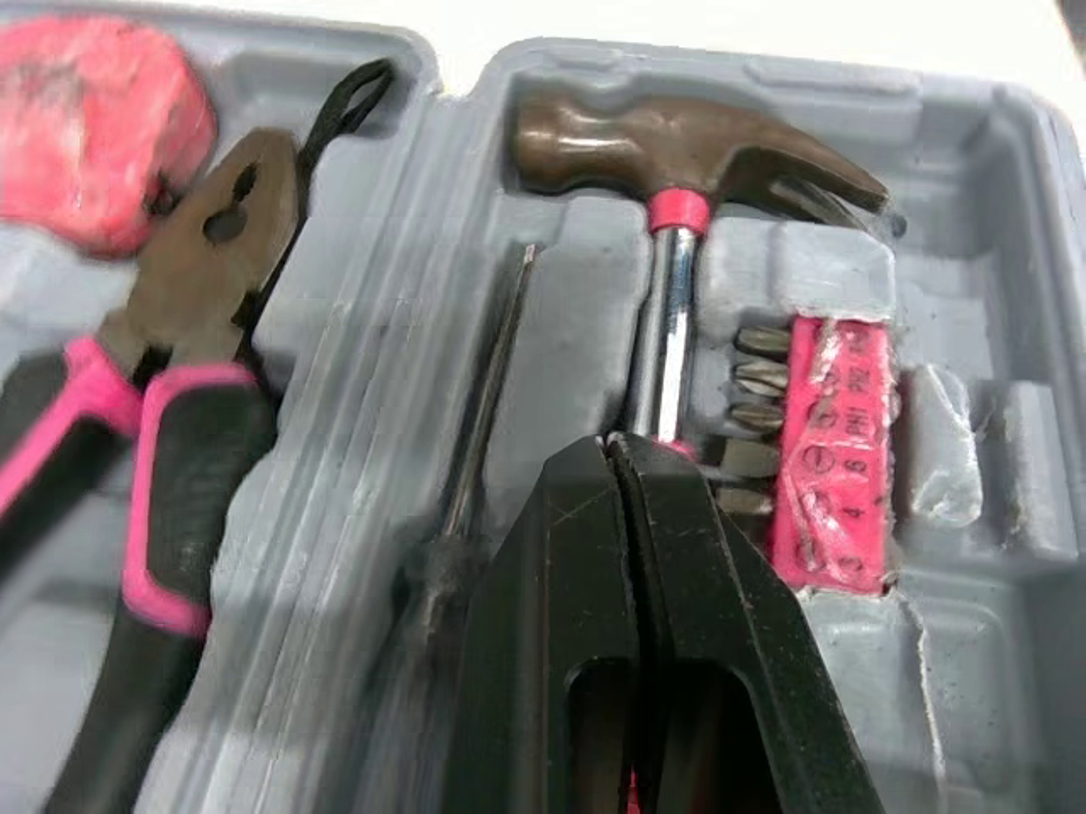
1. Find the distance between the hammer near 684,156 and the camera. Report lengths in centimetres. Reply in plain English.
The range from the camera to the hammer near 684,156 is 13.2 centimetres.
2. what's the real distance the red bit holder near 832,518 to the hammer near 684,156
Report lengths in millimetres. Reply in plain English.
As the crow flies, the red bit holder near 832,518 to the hammer near 684,156 is 75 millimetres.
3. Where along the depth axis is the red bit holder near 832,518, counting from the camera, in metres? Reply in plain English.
Measured from the camera, the red bit holder near 832,518 is 0.102 metres away.
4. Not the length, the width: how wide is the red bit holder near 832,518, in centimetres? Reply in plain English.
Width-wise, the red bit holder near 832,518 comes in at 1.7 centimetres.
